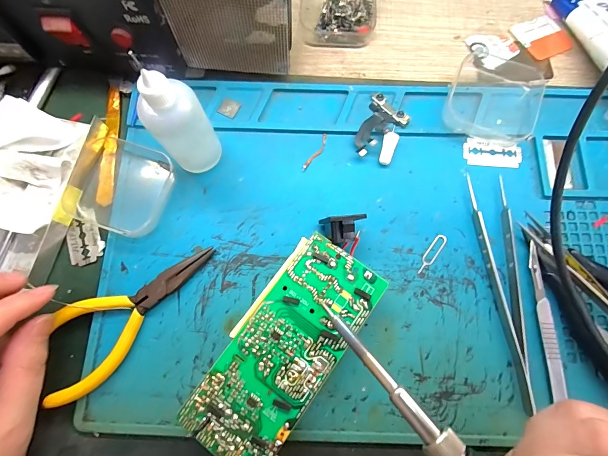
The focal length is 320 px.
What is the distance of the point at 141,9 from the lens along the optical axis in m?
0.190

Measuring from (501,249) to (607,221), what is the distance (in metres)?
0.080

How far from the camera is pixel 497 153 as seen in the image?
23.7cm

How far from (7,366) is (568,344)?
1.094 feet

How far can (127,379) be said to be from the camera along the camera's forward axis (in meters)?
0.202

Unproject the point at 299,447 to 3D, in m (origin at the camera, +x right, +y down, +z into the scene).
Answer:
(-0.003, 0.135, 0.194)

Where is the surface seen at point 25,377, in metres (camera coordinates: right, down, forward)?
(-0.153, 0.082, 0.174)

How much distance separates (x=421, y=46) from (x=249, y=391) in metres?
0.293

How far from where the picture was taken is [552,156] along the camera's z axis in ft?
0.781

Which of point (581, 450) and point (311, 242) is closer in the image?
point (581, 450)

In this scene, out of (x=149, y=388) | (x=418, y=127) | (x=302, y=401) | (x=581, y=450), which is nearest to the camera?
(x=581, y=450)

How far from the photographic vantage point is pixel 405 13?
0.903 feet

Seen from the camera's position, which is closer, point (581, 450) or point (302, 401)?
point (581, 450)

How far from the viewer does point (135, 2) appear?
0.186 m

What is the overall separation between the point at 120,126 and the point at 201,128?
0.093 meters

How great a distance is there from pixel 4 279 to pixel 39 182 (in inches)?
3.18

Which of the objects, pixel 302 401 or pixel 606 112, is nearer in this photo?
pixel 302 401

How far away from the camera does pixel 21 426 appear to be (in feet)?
0.564

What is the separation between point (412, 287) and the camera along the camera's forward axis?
215mm

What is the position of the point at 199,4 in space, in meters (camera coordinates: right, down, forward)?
(-0.065, -0.138, 0.196)

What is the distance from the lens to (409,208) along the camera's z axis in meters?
0.229

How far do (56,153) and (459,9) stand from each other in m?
0.350

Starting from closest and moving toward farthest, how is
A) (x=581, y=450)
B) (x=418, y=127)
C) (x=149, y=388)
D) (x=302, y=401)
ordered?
1. (x=581, y=450)
2. (x=302, y=401)
3. (x=149, y=388)
4. (x=418, y=127)
